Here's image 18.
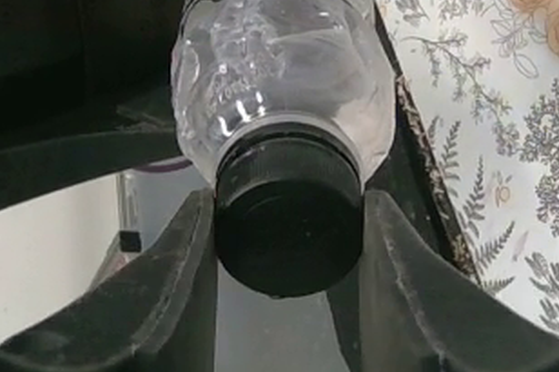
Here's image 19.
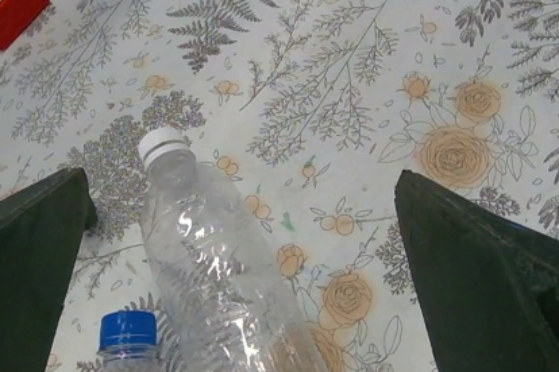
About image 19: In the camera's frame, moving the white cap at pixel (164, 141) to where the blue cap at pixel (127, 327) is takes 12 mm left, 96 mm down and 48 mm back.
